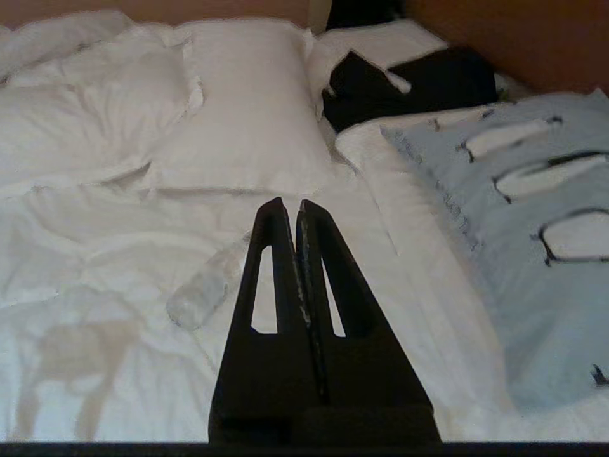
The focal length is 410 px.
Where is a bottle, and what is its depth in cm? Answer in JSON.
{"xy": [195, 302], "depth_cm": 63.9}
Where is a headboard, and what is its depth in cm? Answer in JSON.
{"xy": [569, 45], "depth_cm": 88.4}
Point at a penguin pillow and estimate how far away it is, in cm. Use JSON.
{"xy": [544, 173], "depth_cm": 50.6}
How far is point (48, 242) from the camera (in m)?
0.84
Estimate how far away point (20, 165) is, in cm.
98.9
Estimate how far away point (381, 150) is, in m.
0.86
